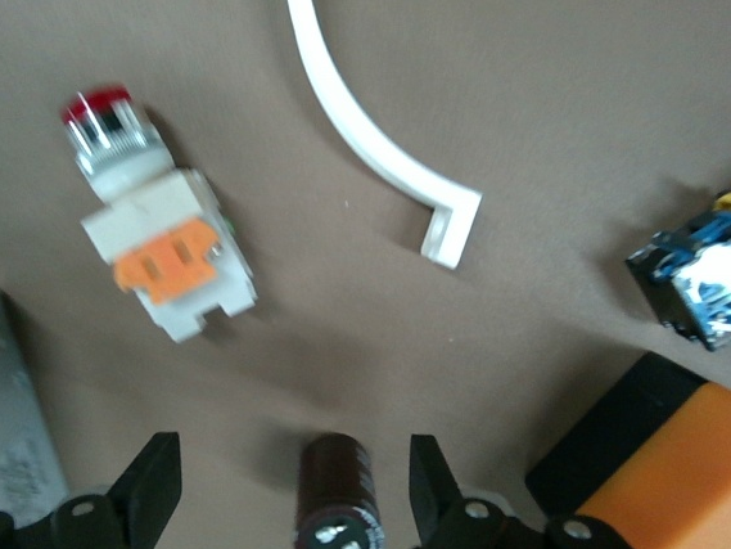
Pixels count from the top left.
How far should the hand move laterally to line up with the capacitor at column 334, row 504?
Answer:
1.3 cm to the right.
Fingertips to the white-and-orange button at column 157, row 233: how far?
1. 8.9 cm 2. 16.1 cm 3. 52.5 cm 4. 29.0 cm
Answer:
1
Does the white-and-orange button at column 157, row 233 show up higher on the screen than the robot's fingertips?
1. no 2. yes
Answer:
2
